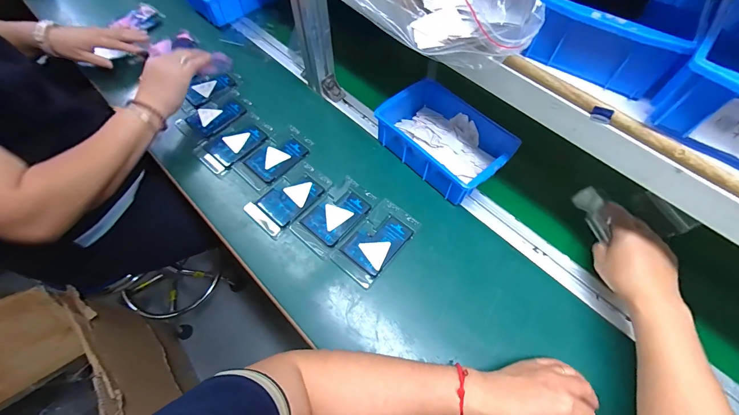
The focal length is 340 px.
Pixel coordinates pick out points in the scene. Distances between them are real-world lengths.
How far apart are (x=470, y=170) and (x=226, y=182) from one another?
1.308 ft

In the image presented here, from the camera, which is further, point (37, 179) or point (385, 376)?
point (37, 179)

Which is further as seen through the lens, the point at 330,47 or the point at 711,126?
the point at 330,47

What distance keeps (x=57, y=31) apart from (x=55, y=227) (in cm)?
36.2

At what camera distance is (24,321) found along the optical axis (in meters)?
0.682

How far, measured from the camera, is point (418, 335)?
17.21 inches

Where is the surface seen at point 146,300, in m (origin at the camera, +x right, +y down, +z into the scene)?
(-0.760, 0.315, 1.141)

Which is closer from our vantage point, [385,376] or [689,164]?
[689,164]

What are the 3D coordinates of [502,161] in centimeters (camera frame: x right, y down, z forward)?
(19.4, -6.8, 48.8)

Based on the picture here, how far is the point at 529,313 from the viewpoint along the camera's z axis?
0.447 meters

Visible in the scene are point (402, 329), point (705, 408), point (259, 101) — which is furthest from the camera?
point (259, 101)

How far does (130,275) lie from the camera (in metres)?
0.755

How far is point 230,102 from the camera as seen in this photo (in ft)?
2.021

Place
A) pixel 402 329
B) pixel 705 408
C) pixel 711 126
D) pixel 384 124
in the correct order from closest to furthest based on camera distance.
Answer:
pixel 711 126 → pixel 705 408 → pixel 402 329 → pixel 384 124

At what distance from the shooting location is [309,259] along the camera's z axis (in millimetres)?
484

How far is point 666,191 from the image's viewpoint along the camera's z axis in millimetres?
340

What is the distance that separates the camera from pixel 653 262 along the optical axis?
1.257 ft

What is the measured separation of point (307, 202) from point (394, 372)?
0.276 meters

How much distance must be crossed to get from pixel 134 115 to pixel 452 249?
0.510 meters

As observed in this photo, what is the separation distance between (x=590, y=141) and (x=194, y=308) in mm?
1148

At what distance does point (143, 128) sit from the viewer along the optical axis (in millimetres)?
507

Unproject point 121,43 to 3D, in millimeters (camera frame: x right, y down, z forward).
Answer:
(-463, -306, 626)

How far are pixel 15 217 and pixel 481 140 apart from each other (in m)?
0.676
